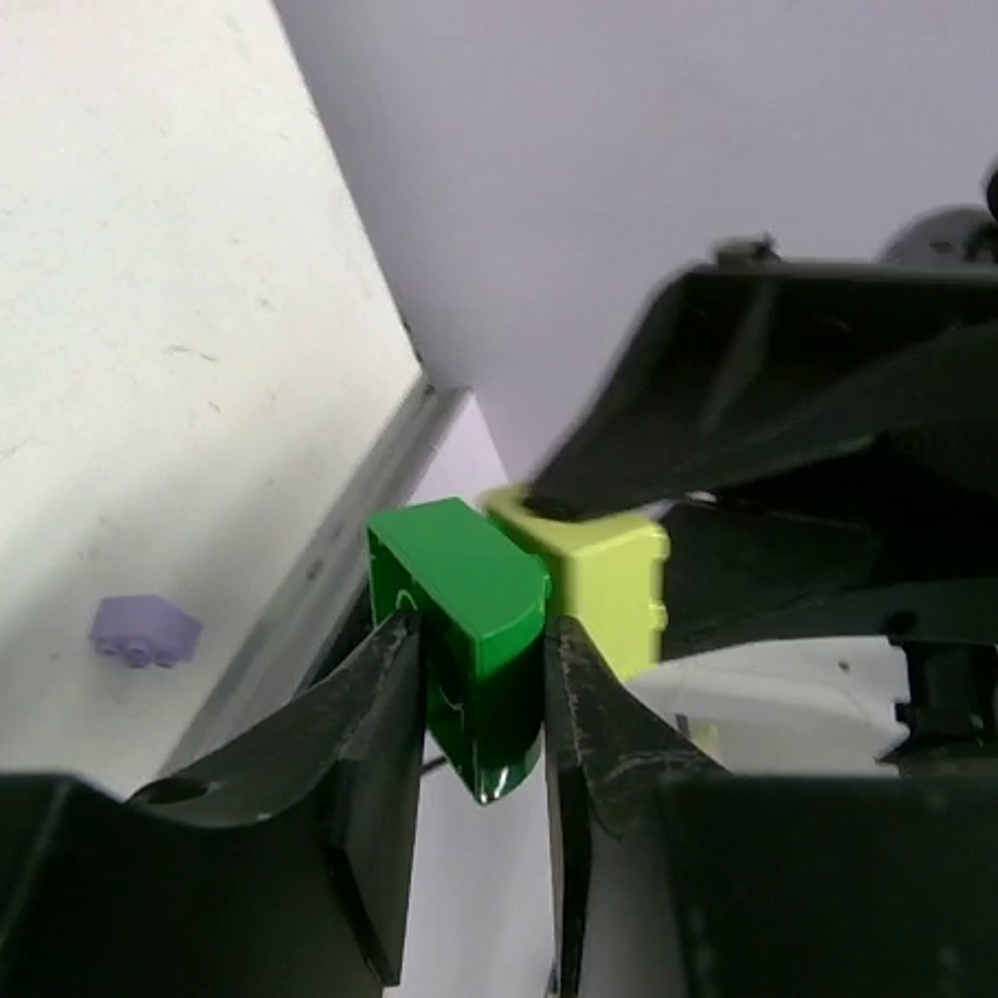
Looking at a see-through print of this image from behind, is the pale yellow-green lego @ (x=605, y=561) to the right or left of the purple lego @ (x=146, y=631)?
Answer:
Left
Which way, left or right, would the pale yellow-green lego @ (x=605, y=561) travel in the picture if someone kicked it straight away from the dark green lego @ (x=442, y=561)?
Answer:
Right
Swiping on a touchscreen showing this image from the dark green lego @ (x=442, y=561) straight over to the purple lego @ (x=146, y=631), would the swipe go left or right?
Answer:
Left
